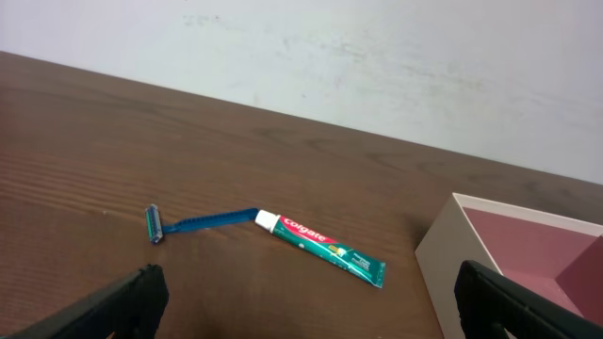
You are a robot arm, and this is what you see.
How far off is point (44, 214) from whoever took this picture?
about 289 millimeters
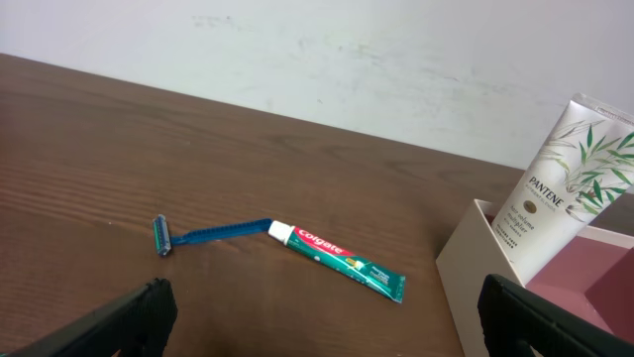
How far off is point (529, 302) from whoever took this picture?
about 74 millimeters
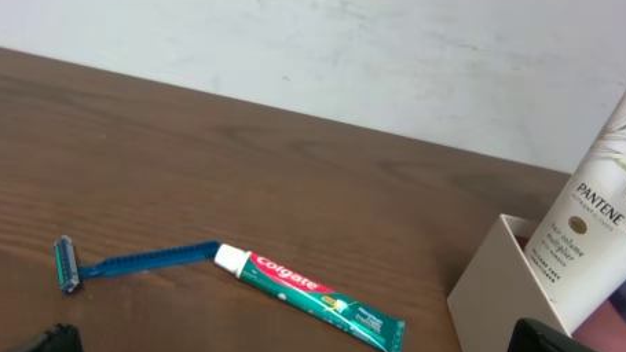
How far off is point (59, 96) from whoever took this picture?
about 490 millimeters
